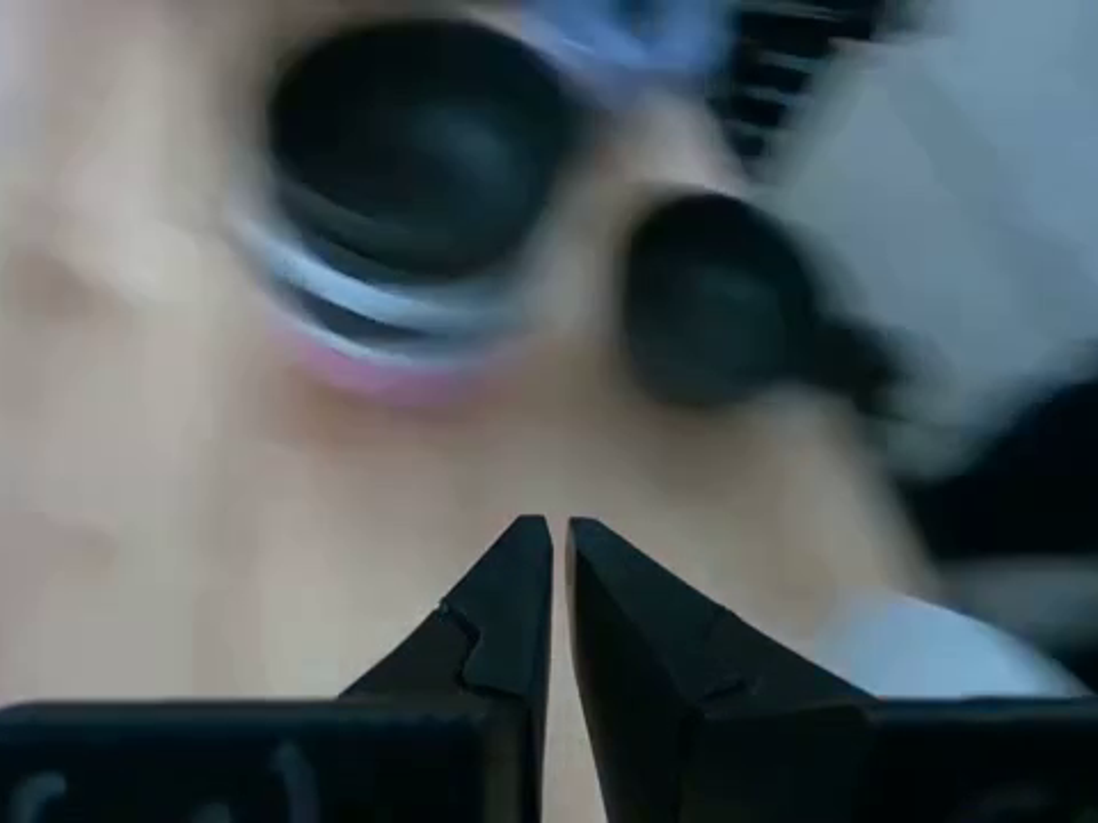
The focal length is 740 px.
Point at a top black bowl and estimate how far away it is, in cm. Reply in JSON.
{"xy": [422, 110], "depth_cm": 37.1}
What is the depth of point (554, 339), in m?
0.467
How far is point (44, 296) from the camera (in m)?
0.412
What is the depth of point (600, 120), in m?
0.594
